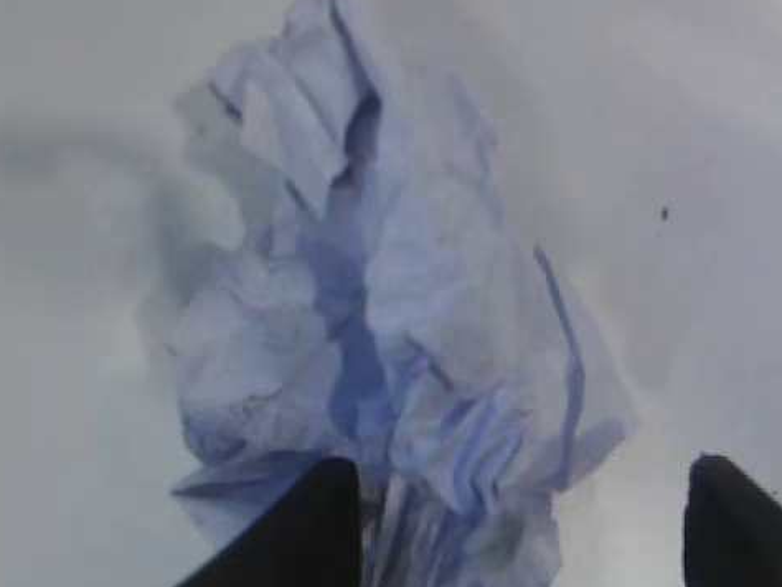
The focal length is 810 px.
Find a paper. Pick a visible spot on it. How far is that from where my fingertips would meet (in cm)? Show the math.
Where the fingertips would meet: pixel (522, 516), depth ≈ 12.0 cm
Paper: pixel (401, 279), depth ≈ 11.0 cm
Forward = object depth - fingertip depth = 11.0 - 12.0 = -1.0 cm
Right of the fingertips ≈ -1.7 cm
Down from the fingertips ≈ -3.5 cm
Straight-line distance = sqrt(forward^2 + right^2 + down^2) = sqrt((-1.0)^2 + (-1.7)^2 + (-3.5)^2) = 4.0 cm
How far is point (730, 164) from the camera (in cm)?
14.2
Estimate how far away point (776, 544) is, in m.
0.091
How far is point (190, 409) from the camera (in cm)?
12.0
